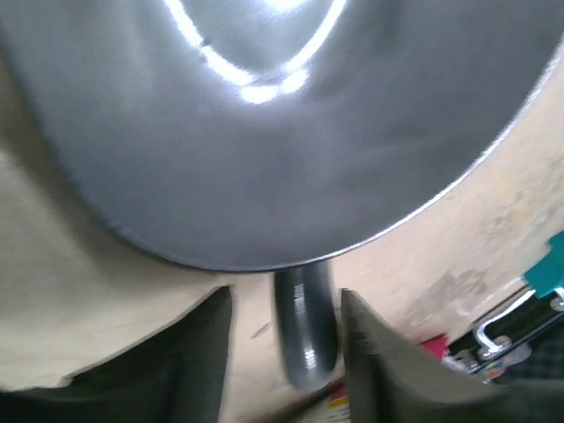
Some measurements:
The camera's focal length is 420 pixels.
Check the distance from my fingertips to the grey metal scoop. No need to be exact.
3 in.

